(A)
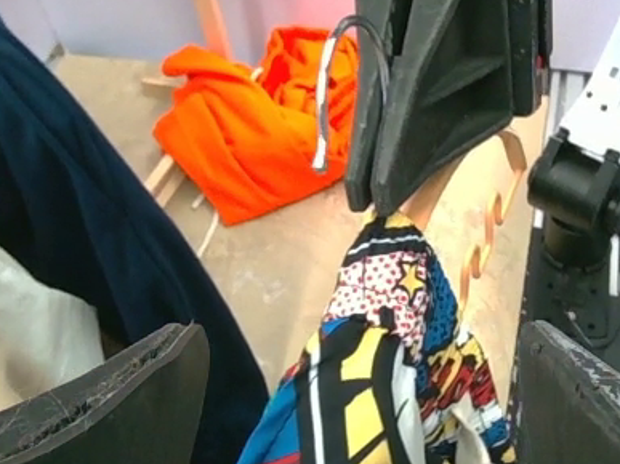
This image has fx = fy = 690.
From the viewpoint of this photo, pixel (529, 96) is 248 mm away.
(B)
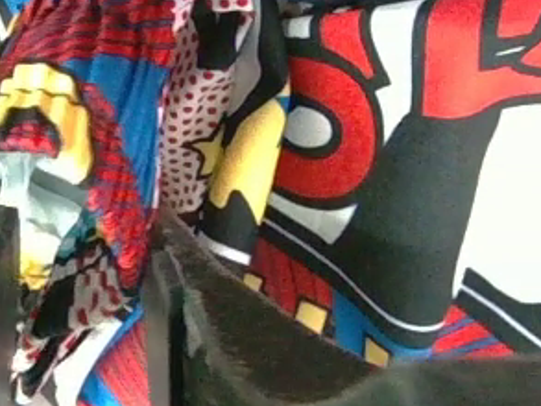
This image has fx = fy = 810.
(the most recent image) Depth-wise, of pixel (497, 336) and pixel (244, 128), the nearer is pixel (244, 128).
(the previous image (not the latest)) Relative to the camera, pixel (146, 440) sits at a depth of 116 mm.
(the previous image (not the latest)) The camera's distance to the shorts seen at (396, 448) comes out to 190 mm.
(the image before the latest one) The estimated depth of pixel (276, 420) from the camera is 193 mm.
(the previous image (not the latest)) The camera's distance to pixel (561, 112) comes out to 817 mm.
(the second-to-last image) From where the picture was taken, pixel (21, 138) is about 359 mm away.
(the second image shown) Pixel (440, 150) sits 192 mm from the camera.
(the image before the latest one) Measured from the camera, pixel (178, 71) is 848 mm away.
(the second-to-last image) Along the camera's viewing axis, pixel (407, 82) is 211 mm out.
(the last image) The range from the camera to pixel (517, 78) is 185 mm.
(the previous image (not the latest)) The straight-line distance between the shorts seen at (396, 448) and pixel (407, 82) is 109 mm.
